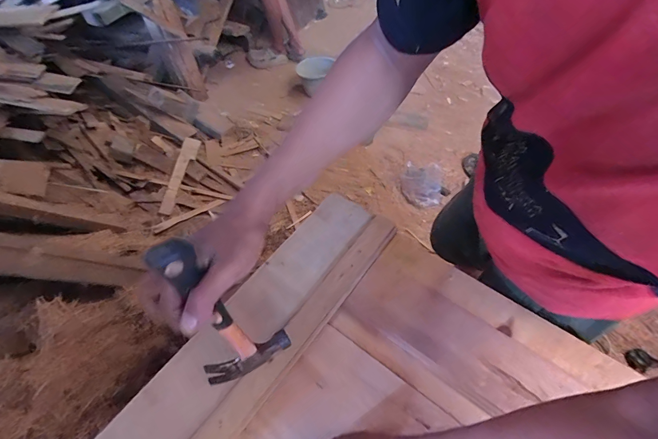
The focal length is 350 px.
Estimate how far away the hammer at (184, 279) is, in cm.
34.4
